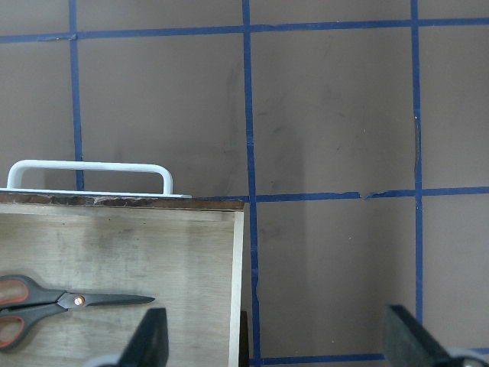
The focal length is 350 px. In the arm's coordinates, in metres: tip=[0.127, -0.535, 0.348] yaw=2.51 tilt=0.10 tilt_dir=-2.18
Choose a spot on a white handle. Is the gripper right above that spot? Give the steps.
White handle: pixel (14, 181)
Where the gripper would land: (256, 226)
Offset right in the picture ≈ -0.249 m
Offset up in the picture ≈ 0.068 m
Picture right, in the arm's axes = (cos(yaw), sin(yaw)) = (cos(2.51), sin(2.51)) = (-0.807, 0.590)
Picture up, in the arm's axes = (-sin(yaw), cos(yaw)) = (-0.590, -0.807)
Move = offset right × picture right + offset up × picture up = -0.249 × (-0.807, 0.590) + 0.068 × (-0.590, -0.807) = (0.161, -0.202) m
New position = tip + move = (0.127, -0.535) + (0.161, -0.202) = (0.288, -0.737) m
Length of the move = √(0.161² + (-0.202)²) = 0.258 m
Lined up (within 0.02 m)? 0.258 ≥ 0.02, so no
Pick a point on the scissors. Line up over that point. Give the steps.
Scissors: pixel (26, 302)
Where the gripper would land: (256, 226)
Offset right in the picture ≈ -0.245 m
Offset up in the picture ≈ -0.059 m
Picture right, in the arm's axes = (cos(yaw), sin(yaw)) = (cos(2.51), sin(2.51)) = (-0.807, 0.590)
Picture up, in the arm's axes = (-sin(yaw), cos(yaw)) = (-0.590, -0.807)
Move = offset right × picture right + offset up × picture up = -0.245 × (-0.807, 0.590) + (-0.059) × (-0.590, -0.807) = (0.233, -0.097) m
New position = tip + move = (0.127, -0.535) + (0.233, -0.097) = (0.360, -0.632) m
Length of the move = √(0.233² + (-0.097)²) = 0.252 m
Lined up already (within 0.02 m)? 0.252 ≥ 0.02, so no
